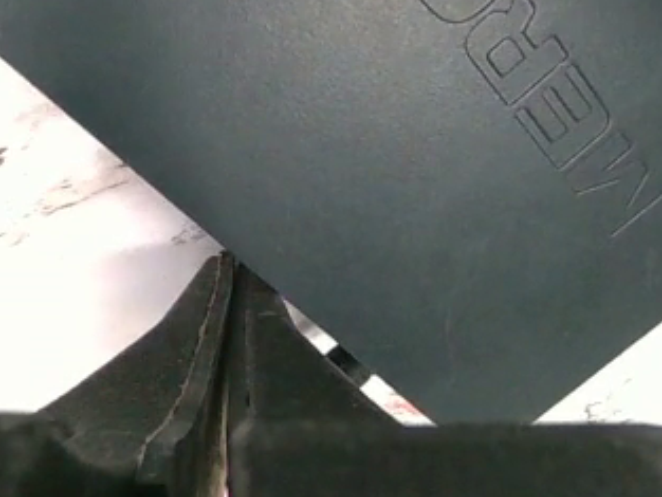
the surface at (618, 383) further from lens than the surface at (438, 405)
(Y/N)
Y

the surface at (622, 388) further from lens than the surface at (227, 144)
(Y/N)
Y

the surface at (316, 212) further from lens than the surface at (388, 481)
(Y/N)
Y

